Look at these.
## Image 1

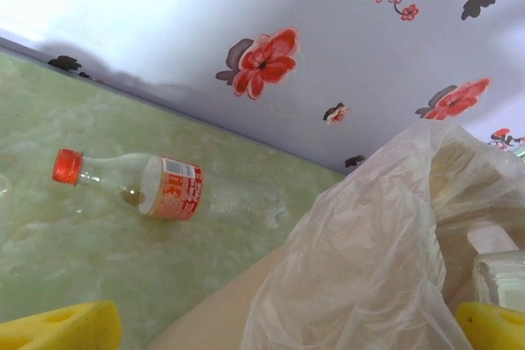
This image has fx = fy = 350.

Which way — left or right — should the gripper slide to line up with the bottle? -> left
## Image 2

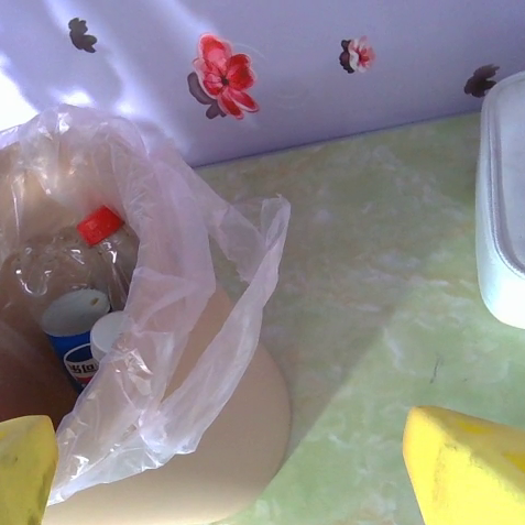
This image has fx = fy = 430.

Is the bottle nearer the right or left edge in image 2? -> left
